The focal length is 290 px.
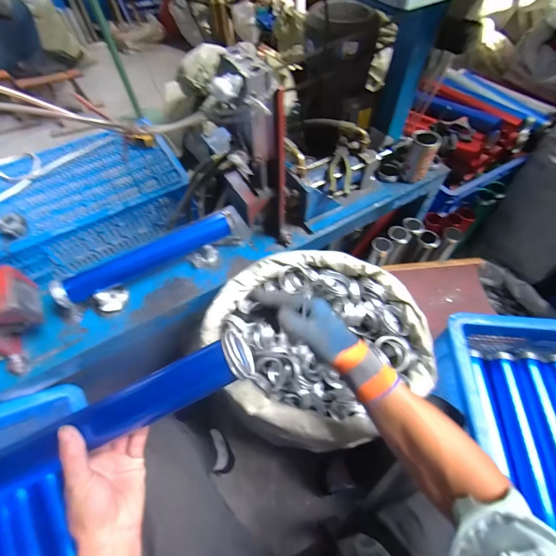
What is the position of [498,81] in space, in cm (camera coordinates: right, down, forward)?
(88.4, -78.9, 116.9)

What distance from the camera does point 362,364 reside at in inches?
14.08

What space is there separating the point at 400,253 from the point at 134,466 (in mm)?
834

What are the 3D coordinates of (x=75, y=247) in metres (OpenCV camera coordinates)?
(-0.658, -0.098, 0.945)

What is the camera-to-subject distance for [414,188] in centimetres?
79.2

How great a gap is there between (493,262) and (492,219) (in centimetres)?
15.4

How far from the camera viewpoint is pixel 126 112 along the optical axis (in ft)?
6.46

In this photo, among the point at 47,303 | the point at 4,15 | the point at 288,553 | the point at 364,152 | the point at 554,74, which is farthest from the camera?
the point at 4,15

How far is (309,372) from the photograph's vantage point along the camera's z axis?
21.27 inches

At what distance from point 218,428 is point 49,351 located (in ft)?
1.73

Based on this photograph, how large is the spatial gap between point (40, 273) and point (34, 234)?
0.13 metres

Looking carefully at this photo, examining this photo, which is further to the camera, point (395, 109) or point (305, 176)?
point (395, 109)

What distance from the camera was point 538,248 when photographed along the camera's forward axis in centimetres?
94.5

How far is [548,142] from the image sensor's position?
0.88 metres

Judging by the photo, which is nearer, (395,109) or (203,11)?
(395,109)

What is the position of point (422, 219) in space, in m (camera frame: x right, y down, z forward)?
(0.448, -0.182, 0.905)

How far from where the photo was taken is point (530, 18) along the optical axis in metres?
1.12

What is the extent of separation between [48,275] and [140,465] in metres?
0.84

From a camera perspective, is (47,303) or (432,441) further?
(47,303)

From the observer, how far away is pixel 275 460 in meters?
0.88

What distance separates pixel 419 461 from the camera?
13.15 inches

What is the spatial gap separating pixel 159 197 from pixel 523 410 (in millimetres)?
1113

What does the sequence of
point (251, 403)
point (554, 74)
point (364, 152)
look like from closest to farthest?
point (251, 403), point (364, 152), point (554, 74)
